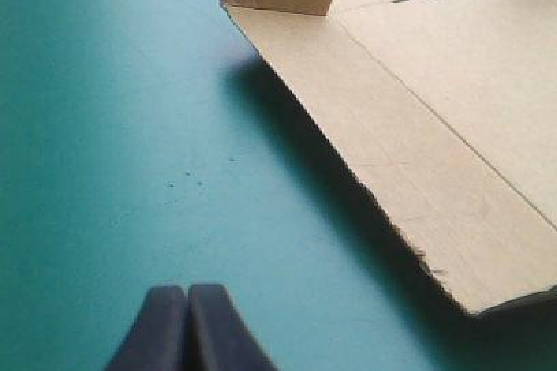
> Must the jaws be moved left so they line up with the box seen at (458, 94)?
No.
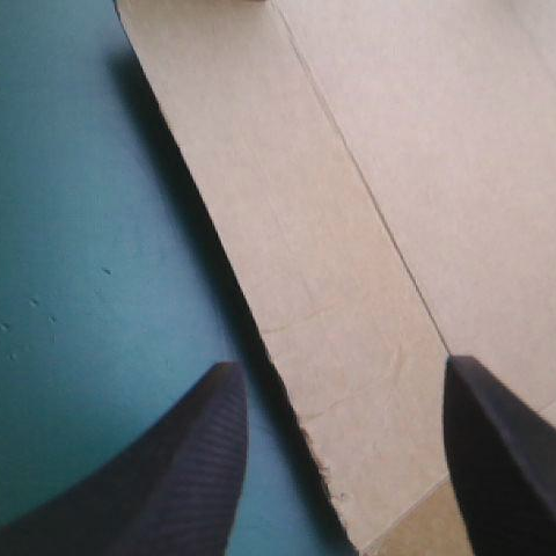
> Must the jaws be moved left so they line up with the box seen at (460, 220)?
No.
